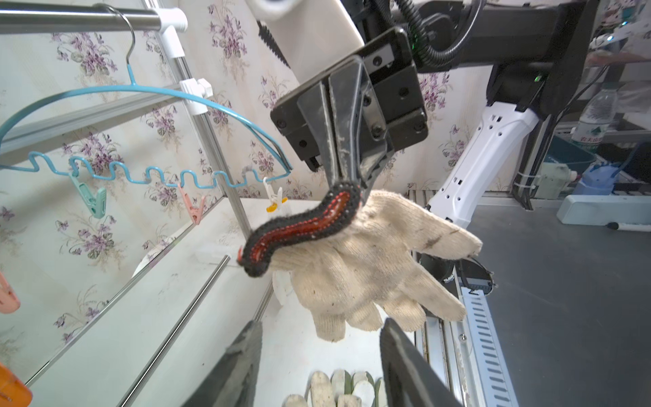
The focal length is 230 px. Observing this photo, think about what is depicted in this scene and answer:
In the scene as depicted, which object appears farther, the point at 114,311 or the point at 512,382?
the point at 114,311

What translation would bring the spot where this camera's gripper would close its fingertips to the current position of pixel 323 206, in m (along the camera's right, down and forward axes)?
(0.001, -0.048, 0.000)

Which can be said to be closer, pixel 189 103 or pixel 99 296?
pixel 189 103

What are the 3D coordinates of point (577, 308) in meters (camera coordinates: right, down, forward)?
(0.451, 0.177, 0.401)

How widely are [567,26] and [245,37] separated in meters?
0.701

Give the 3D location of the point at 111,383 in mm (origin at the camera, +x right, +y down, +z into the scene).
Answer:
(-389, 317, 423)

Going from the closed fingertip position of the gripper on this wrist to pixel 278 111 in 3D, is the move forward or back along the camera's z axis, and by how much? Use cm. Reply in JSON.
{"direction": "forward", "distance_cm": 6.0}

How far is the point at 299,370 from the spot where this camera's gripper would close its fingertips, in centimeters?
37.2

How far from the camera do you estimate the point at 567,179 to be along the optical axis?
1.969 feet

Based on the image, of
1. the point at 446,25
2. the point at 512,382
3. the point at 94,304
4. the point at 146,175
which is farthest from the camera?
the point at 146,175

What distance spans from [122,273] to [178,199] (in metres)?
0.258

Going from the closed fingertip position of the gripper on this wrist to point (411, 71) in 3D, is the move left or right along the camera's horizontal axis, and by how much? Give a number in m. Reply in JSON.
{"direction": "right", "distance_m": 0.055}

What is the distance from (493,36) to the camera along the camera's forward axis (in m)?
0.234

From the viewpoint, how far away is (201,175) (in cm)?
88.1

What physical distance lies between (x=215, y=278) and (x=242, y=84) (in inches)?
22.32

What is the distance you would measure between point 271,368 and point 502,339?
39.6 centimetres

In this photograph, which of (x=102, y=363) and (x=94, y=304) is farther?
(x=94, y=304)

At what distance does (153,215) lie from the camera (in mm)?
721

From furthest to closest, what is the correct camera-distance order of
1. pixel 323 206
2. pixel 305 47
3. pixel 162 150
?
pixel 162 150 → pixel 305 47 → pixel 323 206

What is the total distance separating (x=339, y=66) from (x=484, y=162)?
33.1cm

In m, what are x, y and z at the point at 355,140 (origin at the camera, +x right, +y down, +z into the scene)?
(0.017, -0.028, 0.114)

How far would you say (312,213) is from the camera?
9.8 cm

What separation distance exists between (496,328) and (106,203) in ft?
3.022

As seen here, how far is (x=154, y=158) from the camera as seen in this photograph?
71.7 centimetres

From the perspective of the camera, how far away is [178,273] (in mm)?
622

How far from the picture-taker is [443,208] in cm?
39.4

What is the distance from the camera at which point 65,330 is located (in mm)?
523
